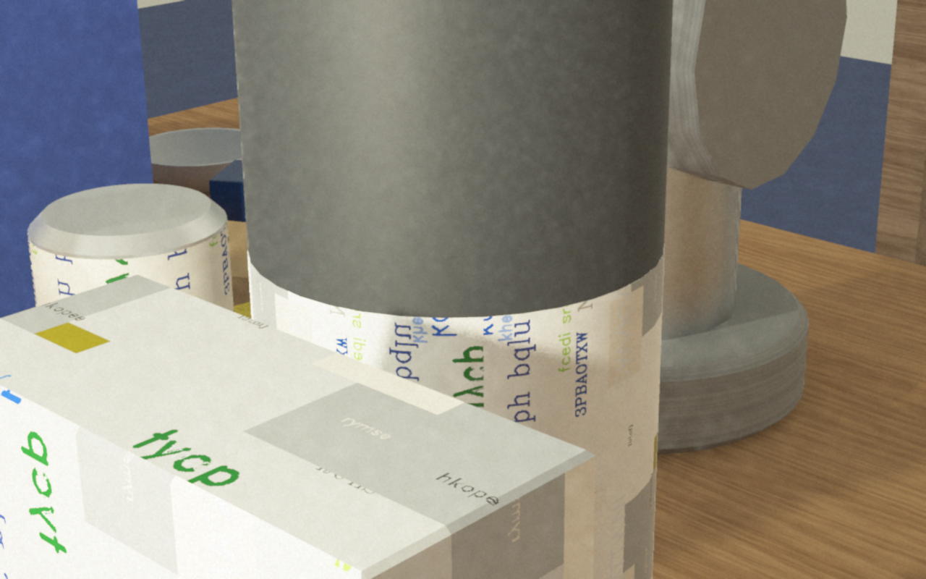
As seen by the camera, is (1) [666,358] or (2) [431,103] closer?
(2) [431,103]

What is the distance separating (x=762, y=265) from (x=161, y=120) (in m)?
0.445

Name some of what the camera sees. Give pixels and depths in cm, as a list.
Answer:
- bowl [193, 153]: 92.0 cm

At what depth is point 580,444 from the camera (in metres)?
0.311

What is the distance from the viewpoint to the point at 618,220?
300 millimetres

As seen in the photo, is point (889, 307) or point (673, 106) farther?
point (889, 307)

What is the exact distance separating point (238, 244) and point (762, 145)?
273 mm

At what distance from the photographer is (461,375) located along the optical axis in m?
0.297

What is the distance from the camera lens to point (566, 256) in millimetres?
294

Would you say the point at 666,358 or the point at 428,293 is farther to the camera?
the point at 666,358

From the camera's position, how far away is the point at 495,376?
298mm

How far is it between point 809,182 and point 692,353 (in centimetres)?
342.0

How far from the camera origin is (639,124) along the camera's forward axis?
298mm

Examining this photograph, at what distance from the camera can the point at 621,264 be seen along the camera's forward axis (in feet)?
0.998

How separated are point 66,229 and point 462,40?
6.74 inches

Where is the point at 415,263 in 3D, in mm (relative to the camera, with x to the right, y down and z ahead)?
(-9, -5, 290)

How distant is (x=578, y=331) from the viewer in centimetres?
30.1

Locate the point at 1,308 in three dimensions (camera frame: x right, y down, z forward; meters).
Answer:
(-0.179, 0.007, 0.610)
